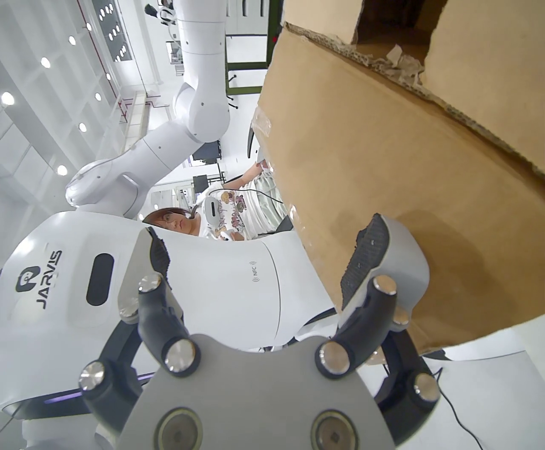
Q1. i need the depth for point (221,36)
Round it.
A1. It's 0.34 m away.

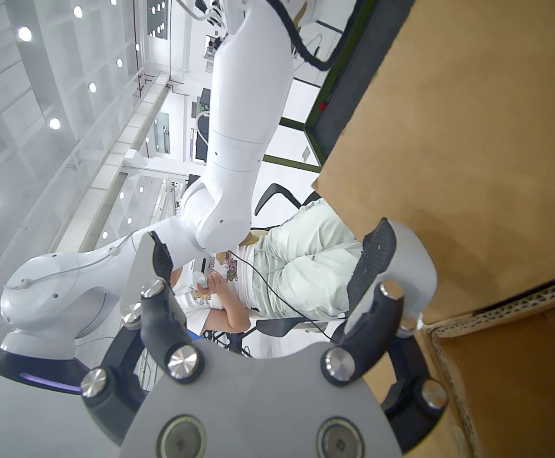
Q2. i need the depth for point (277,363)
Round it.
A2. It's 0.06 m away.

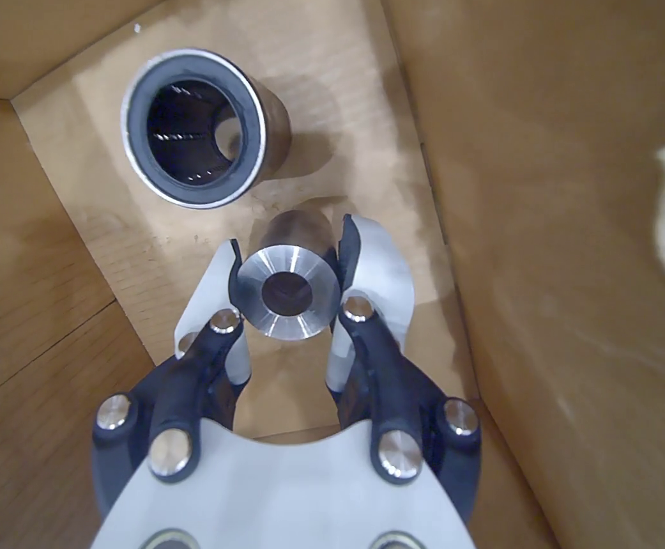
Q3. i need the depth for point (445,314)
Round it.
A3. It's 0.19 m away.

